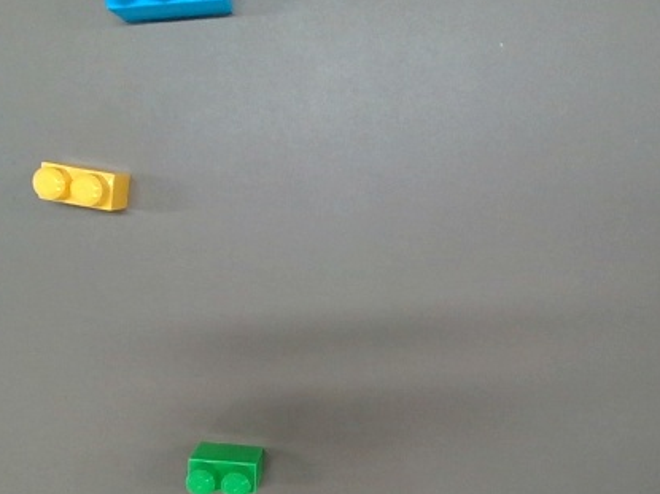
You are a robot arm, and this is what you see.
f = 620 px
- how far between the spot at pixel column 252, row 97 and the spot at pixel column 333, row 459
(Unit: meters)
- 0.341 m
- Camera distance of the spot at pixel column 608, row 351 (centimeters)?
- 55.6 cm
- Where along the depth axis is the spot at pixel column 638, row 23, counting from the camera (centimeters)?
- 52.9 cm
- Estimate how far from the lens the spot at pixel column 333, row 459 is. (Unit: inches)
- 22.7 in
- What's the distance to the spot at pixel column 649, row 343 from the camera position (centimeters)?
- 55.4 cm
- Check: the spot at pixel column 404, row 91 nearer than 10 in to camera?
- No
